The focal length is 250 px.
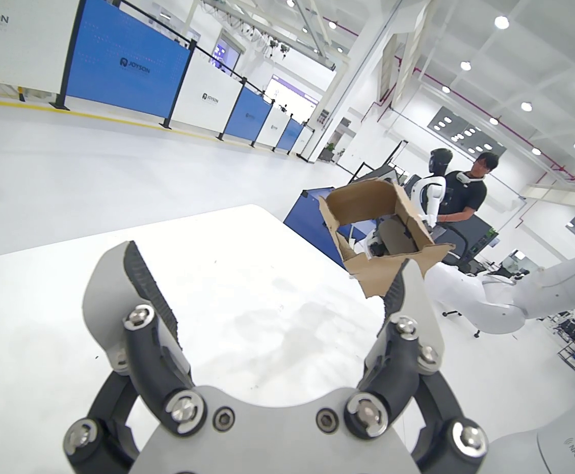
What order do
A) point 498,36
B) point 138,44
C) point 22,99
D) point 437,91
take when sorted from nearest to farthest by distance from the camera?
point 22,99, point 138,44, point 498,36, point 437,91

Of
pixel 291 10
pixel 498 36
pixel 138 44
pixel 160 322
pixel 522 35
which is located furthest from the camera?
pixel 291 10

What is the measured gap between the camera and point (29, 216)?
3.596ft

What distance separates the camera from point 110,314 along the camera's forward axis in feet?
0.255

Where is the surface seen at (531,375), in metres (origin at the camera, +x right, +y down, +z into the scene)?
(3.697, 2.081, 3.427)

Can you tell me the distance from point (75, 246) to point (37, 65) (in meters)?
2.909

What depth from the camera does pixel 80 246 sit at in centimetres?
34.8

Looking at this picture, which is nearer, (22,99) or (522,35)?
(22,99)

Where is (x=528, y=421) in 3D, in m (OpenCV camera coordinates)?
(2.548, 1.923, 2.298)

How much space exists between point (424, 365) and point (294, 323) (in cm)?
42.9

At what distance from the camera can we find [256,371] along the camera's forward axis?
34.6cm

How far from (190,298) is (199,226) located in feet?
0.766

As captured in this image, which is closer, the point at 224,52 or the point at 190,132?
the point at 190,132

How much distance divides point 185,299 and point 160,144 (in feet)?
10.116

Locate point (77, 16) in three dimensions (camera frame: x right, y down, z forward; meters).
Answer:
(-1.894, -2.019, 1.986)

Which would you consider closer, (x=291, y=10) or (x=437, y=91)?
(x=291, y=10)

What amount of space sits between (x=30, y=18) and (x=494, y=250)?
8.561 metres

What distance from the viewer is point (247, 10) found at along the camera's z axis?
16.684 feet

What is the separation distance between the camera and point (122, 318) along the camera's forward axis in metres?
0.079

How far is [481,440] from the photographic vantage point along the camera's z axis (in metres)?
0.060

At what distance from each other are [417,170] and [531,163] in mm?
2535

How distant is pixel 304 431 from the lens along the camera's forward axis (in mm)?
55

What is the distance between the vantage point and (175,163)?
266.9 centimetres
